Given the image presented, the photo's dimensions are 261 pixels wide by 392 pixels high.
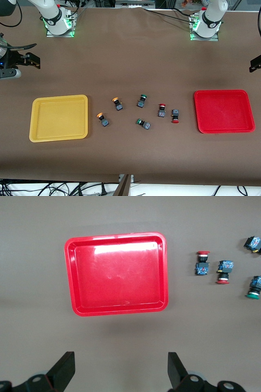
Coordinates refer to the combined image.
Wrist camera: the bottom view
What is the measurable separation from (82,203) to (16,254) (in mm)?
289

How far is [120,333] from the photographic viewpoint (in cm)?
60.7

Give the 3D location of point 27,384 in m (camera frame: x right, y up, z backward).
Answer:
(-0.066, -0.056, -0.100)

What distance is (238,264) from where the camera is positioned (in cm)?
55.6

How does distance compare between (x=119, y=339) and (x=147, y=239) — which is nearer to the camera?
(x=147, y=239)

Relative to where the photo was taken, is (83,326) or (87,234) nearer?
(87,234)

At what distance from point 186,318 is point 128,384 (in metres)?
0.36

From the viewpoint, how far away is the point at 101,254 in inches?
21.33

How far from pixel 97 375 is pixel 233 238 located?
723 millimetres

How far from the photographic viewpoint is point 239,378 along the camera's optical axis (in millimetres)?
653

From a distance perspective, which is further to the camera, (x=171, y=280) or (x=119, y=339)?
(x=119, y=339)

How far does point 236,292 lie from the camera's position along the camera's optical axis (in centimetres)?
57.7

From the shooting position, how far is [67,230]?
1.729 feet

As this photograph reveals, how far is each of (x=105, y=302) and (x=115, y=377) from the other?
12.51 inches

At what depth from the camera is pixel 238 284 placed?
22.47 inches

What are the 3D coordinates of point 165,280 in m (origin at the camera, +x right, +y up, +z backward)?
(0.116, 0.051, -0.542)

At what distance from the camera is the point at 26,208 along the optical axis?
0.51 meters
